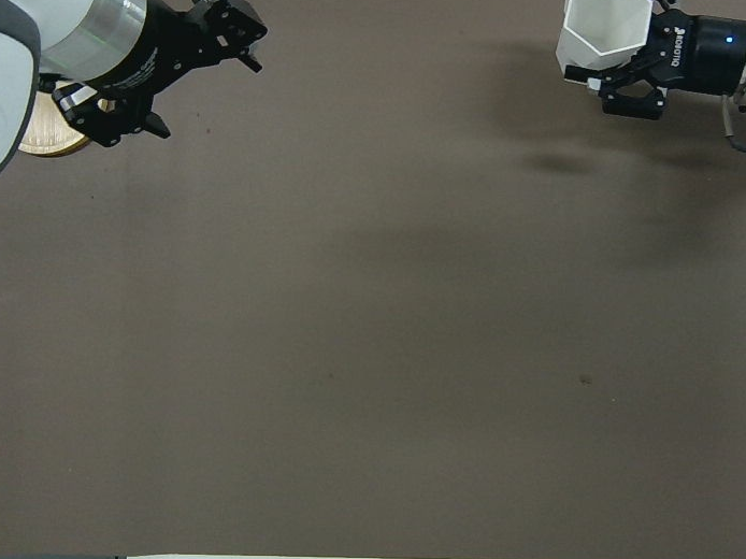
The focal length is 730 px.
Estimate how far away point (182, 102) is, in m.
0.863
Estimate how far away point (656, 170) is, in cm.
85.6
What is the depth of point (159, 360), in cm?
83.3
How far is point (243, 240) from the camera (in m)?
0.847
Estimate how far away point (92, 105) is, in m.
0.512
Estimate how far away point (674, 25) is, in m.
0.724
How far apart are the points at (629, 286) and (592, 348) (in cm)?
8.3
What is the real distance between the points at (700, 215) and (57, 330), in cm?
75.2
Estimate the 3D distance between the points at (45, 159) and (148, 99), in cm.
41.5
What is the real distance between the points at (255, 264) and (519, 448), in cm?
36.9
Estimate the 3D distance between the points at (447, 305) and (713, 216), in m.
0.325
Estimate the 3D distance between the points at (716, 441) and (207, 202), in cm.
64.7
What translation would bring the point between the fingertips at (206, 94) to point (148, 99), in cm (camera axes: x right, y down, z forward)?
-1.5, 1.7, -7.8
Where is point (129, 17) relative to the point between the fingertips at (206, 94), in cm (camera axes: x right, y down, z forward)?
2.1, -1.1, -19.1
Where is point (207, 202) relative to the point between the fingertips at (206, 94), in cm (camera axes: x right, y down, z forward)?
-8.4, 8.4, 25.1
